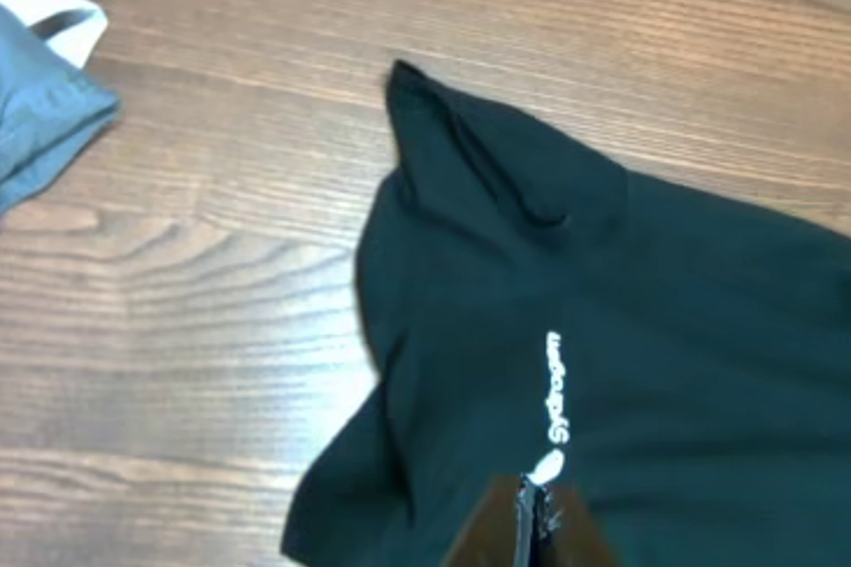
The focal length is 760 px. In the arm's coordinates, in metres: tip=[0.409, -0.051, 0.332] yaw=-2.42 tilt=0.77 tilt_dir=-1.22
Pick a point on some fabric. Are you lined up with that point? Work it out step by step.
Fabric: pixel (796, 400)
Spot straight below the gripper: (323, 449)
Offset right in the picture ≈ 0.300 m
Offset up in the picture ≈ 0.033 m
Picture right, in the arm's axes = (cos(yaw), sin(yaw)) = (cos(-2.42), sin(-2.42)) = (-0.751, -0.661)
Picture up, in the arm's axes = (-sin(yaw), cos(yaw)) = (0.661, -0.751)
Move = offset right * picture right + offset up * picture up = 0.300 * (-0.751, -0.661) + 0.033 * (0.661, -0.751) = (-0.203, -0.223) m
New position = tip + move = (0.409, -0.051) + (-0.203, -0.223) = (0.206, -0.274) m
Length of the move = sqrt((-0.203)^2 + (-0.223)^2) = 0.302 m
Lined up (within 0.02 m)? 0.302 >= 0.02, so no
